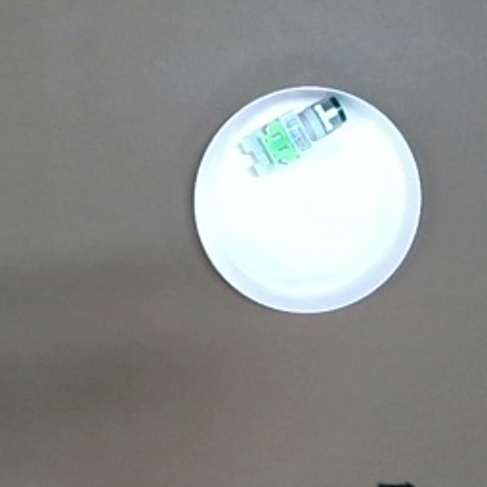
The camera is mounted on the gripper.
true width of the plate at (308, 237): 19 centimetres
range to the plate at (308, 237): 62 centimetres
